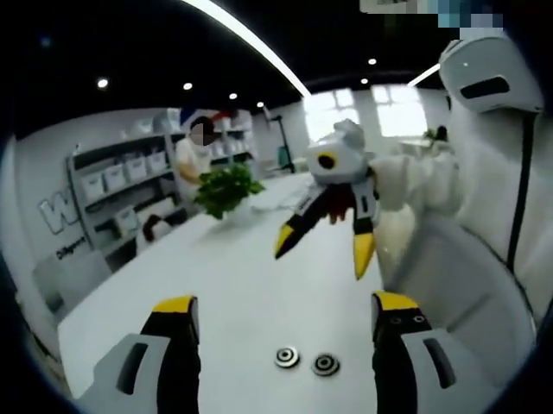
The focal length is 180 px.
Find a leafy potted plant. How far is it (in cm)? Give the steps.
Pixel: (225, 190)
Endpoints: (211, 215), (242, 165)
Apparent span = √((242 − 211)² + (215 − 165)²) = 59 px
Actual span ≈ 28.7 cm
Depth = focal length × actual span / apparent span = 180 × 28.7 / 59 = 87.6 cm
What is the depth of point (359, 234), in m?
0.196
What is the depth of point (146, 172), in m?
1.831
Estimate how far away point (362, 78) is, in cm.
354.0
